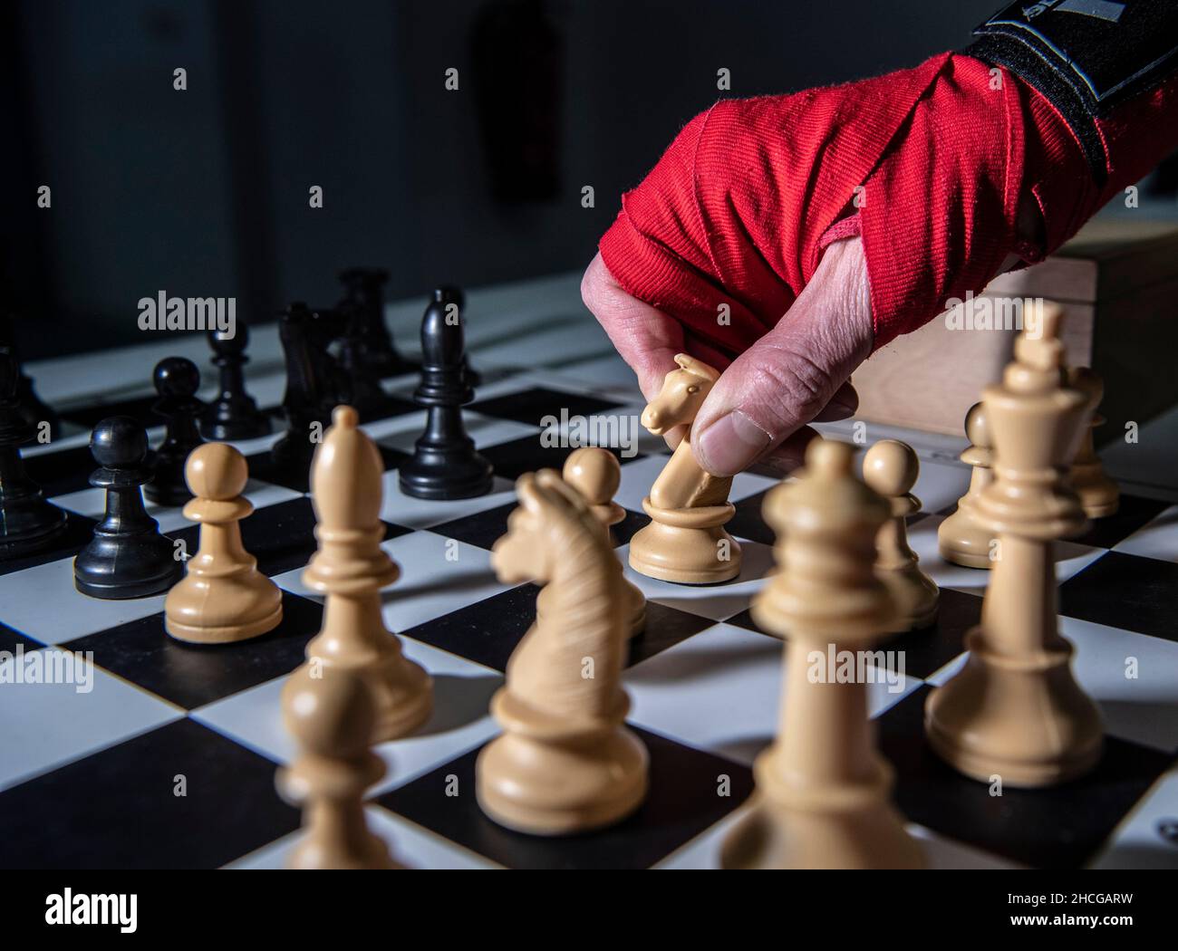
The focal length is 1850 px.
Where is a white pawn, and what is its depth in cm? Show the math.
Position in the image: (220, 558)
Opposite edges: (216, 443), (223, 643)
Size in pixels = sqrt((223 - 216)^2 + (643 - 443)^2) = 200 px
Actual size ≈ 5.0 cm
Depth = focal length * actual size / size in pixels = 1850 * 5.0 / 200 = 46.2 cm
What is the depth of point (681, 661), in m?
0.45
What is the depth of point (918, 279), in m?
0.46
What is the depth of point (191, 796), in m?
0.39
